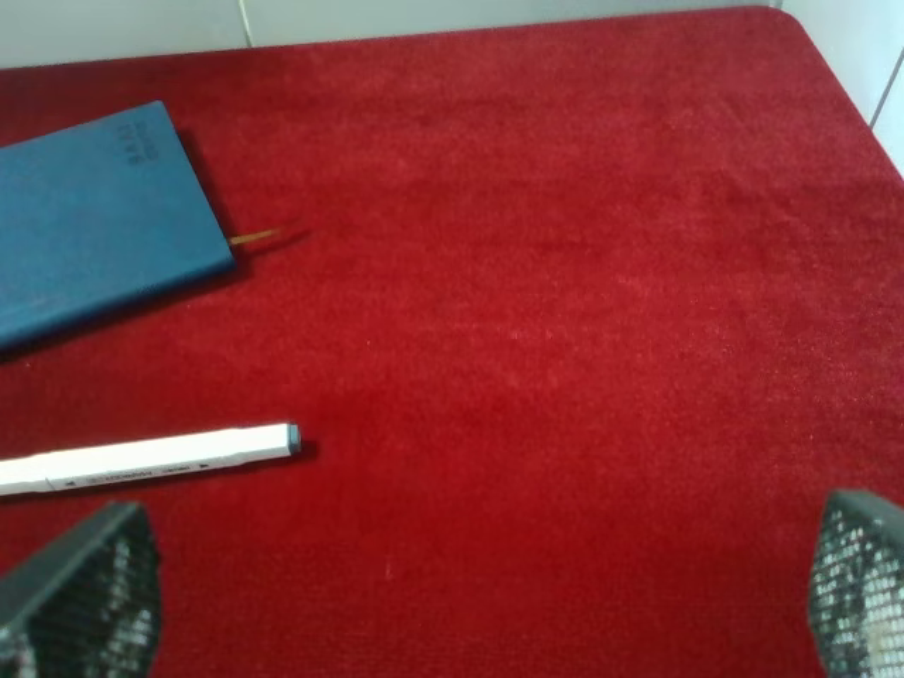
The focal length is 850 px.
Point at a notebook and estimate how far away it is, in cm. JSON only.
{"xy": [108, 222], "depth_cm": 50.5}
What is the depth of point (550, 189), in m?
0.544
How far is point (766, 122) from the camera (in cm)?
58.4
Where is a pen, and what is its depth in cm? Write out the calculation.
Location: (86, 466)
Edge pixels: (147, 439), (151, 476)
Span in pixels = √((151 - 147)² + (476 - 439)²) = 37 px
Real span ≈ 1.8 cm
Depth = focal length × real span / span in pixels = 850 × 1.8 / 37 = 41.4 cm
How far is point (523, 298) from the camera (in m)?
0.483
